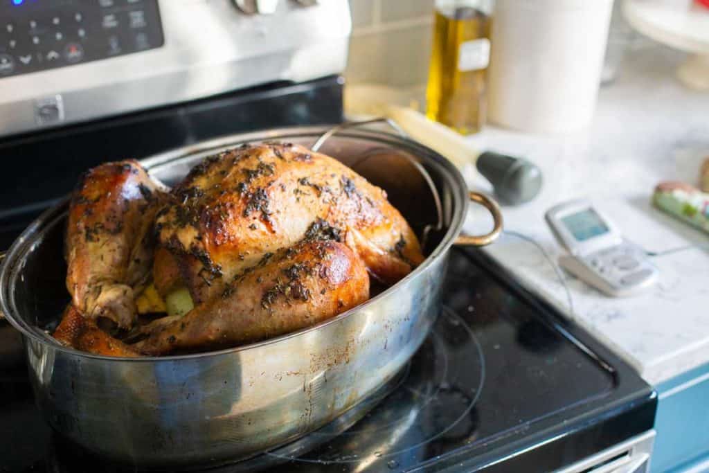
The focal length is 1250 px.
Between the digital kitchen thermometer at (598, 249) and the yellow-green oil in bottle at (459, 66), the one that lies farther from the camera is the yellow-green oil in bottle.
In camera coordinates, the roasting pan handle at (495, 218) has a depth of 4ft.
